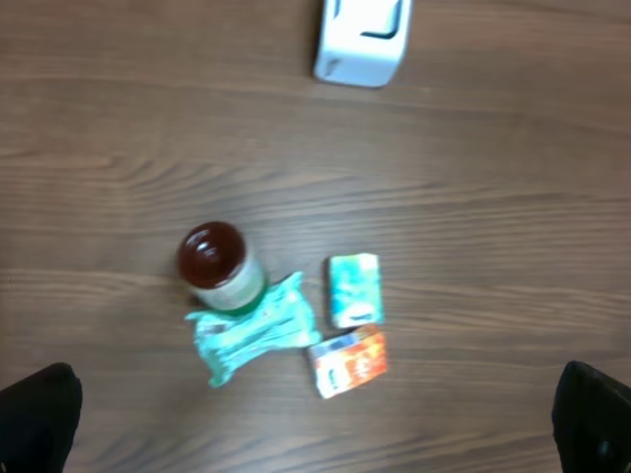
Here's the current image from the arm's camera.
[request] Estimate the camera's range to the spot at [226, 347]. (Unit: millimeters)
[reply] Close to 410 millimeters.
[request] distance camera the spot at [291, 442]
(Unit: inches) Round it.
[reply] 17 inches or so.
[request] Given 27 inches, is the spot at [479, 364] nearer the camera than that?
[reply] yes
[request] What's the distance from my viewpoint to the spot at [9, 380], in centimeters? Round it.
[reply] Roughly 40 centimeters from the viewpoint.
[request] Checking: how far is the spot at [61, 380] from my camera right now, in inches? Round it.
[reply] Roughly 3 inches from the viewpoint.
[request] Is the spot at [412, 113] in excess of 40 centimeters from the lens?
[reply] yes
